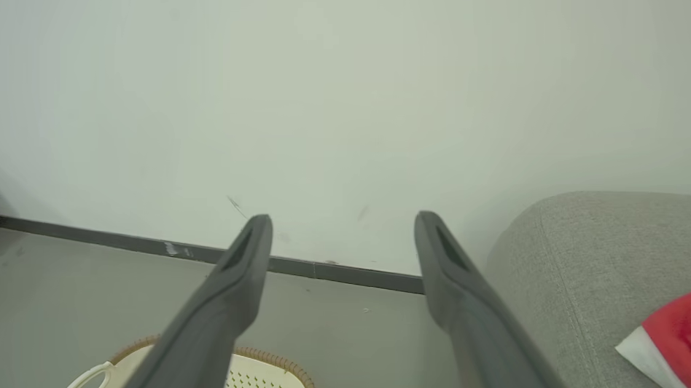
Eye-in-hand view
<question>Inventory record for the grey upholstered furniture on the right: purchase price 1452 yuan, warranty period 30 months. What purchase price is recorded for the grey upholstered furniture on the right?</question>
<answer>The recorded purchase price is 1452 yuan.</answer>
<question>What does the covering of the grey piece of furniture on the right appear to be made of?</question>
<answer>The covering appears to be made of woven fabric.</answer>
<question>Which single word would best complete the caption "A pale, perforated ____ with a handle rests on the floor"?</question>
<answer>Basket</answer>
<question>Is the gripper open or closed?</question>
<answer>The gripper is open.</answer>
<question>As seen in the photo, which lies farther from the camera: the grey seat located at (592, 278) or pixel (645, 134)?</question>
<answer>pixel (645, 134)</answer>
